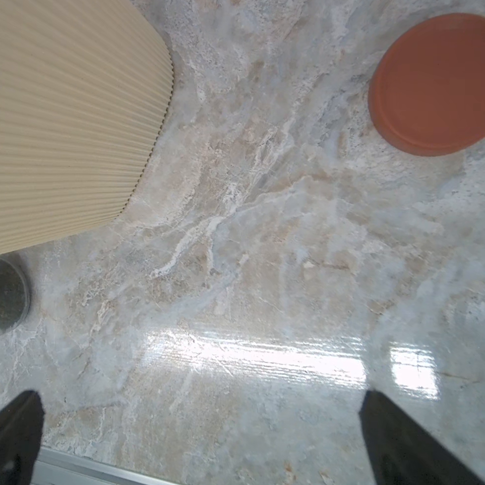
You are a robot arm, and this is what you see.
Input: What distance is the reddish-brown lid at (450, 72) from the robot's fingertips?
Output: 0.242 m
